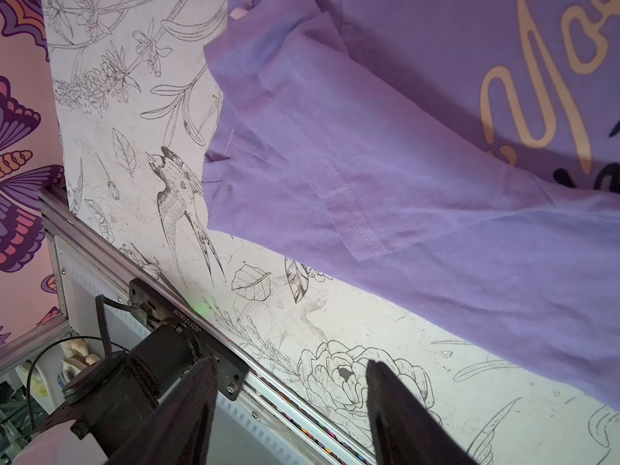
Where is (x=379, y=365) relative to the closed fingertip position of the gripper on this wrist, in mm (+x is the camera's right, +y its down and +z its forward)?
(30, -6, -4)

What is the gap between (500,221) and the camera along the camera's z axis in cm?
16.1

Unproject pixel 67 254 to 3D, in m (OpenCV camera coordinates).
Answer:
(-0.397, 0.034, 0.399)

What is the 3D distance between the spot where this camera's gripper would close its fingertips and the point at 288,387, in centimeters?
23.8

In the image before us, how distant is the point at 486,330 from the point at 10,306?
67.6 centimetres

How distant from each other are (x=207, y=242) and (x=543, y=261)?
266mm

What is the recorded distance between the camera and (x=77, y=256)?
387mm

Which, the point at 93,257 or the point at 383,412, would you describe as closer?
the point at 383,412

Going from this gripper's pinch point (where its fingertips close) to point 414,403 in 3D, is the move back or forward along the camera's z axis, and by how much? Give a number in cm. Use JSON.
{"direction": "back", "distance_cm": 2.0}

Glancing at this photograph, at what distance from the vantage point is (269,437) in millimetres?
344

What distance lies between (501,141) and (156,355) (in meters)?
0.374

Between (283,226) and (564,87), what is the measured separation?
180 mm

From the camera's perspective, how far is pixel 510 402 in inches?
7.98

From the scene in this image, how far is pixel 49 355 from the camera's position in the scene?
0.502 m

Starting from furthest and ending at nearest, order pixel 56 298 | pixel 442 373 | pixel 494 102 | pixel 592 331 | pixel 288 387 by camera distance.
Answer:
pixel 56 298 → pixel 288 387 → pixel 442 373 → pixel 592 331 → pixel 494 102

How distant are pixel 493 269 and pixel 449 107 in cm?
9.7

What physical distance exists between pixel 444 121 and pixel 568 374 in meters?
0.170

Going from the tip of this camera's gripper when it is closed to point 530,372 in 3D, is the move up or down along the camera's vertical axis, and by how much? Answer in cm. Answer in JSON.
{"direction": "down", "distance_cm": 4.0}

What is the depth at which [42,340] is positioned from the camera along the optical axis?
1.551ft

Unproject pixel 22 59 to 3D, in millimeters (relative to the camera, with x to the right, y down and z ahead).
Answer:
(-356, -201, 293)

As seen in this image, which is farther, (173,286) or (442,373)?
(173,286)

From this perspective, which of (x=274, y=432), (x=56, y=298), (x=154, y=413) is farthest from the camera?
(x=56, y=298)

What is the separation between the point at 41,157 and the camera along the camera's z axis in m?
0.359

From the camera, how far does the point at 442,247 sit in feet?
0.586

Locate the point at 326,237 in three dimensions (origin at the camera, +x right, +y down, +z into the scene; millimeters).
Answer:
(12, 4, 209)

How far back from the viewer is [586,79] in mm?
129

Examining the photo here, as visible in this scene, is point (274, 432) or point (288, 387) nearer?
point (288, 387)
